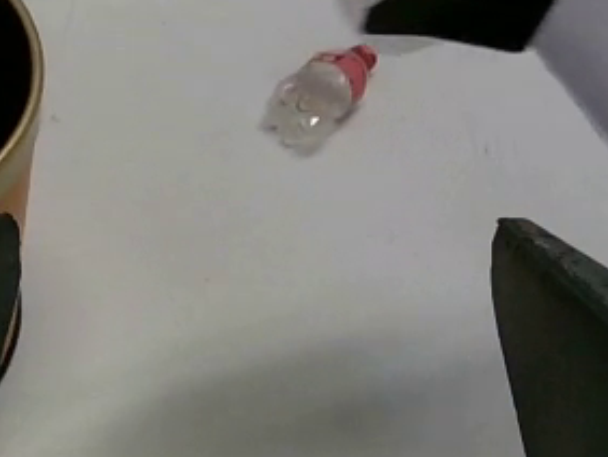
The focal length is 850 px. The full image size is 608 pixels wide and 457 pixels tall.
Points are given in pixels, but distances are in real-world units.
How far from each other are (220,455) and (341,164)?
309 mm

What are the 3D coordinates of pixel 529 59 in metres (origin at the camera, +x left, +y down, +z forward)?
(-0.269, -0.203, 1.005)

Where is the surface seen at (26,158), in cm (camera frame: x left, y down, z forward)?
(14.0, -3.6, 42.4)

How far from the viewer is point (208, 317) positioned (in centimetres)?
67.7

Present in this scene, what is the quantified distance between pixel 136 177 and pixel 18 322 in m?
0.17

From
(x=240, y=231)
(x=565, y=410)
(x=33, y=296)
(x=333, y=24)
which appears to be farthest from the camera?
(x=333, y=24)

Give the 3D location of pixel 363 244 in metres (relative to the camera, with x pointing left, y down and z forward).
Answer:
(-0.053, 0.013, 0.766)

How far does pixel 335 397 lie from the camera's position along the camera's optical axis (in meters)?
0.68

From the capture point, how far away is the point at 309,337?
27.44 inches

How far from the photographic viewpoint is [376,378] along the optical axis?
0.70 m

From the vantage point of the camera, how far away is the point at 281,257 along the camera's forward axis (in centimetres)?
73.0

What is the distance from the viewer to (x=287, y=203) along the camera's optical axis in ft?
2.51

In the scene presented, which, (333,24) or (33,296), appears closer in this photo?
(33,296)

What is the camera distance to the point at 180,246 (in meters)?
0.70

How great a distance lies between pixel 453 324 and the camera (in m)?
0.75

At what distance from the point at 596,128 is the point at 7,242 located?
3.009ft

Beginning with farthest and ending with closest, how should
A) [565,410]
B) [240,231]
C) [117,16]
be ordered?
[117,16], [240,231], [565,410]

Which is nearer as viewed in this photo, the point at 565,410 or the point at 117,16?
the point at 565,410

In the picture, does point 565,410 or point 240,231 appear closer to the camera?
point 565,410

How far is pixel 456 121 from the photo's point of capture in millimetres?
901

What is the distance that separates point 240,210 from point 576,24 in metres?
0.53

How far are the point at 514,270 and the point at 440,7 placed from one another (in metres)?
0.27
